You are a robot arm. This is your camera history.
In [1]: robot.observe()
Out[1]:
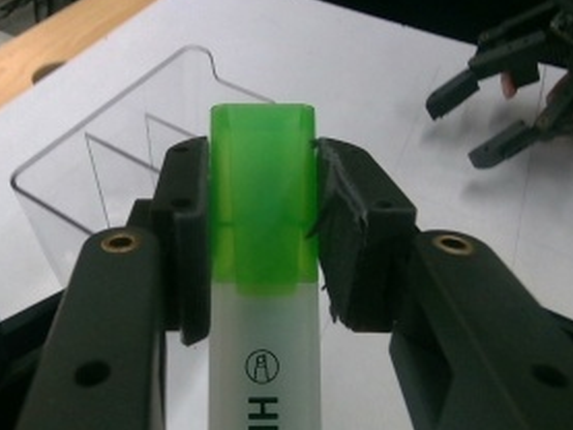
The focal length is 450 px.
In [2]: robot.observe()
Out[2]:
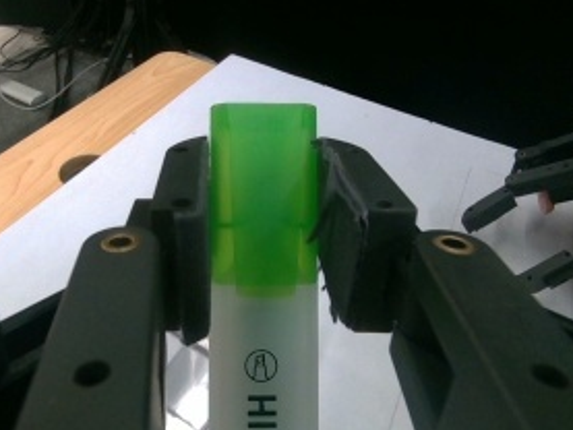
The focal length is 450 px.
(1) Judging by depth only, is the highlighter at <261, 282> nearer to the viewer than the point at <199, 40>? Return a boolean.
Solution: true
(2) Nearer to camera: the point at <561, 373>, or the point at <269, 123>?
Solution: the point at <561, 373>
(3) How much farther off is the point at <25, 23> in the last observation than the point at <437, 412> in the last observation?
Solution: 150.3 centimeters
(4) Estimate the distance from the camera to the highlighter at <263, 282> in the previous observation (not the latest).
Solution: 9.1 centimeters
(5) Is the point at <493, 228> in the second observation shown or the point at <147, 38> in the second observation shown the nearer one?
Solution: the point at <493, 228> in the second observation shown
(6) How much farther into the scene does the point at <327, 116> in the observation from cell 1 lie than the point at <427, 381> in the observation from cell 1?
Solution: 30.9 centimeters
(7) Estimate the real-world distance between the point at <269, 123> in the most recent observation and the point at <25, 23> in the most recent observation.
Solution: 189.8 centimeters
